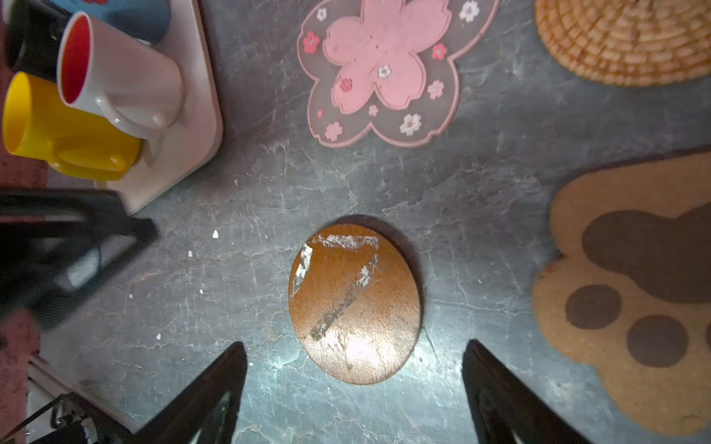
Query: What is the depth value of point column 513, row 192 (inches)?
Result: 5.9 inches.
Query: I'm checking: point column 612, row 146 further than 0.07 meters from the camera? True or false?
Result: True.
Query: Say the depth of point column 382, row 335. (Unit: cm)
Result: 17.4 centimeters.
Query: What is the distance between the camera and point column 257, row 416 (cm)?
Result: 23.5 centimeters.
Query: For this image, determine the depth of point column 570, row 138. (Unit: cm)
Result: 13.9 centimeters.
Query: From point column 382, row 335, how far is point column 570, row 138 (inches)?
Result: 6.3 inches.
